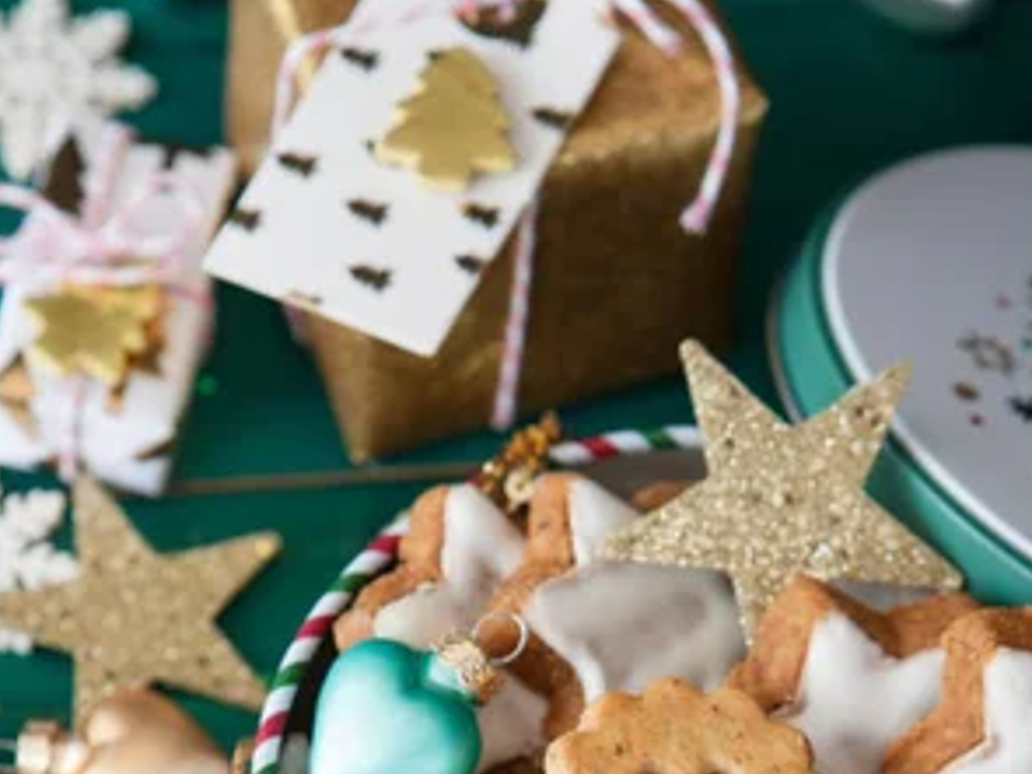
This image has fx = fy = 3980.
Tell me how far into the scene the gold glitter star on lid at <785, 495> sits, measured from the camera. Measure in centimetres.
70.9 cm.
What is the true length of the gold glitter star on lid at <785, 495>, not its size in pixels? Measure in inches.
2.4 in.
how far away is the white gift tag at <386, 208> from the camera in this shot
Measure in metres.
0.748 m.
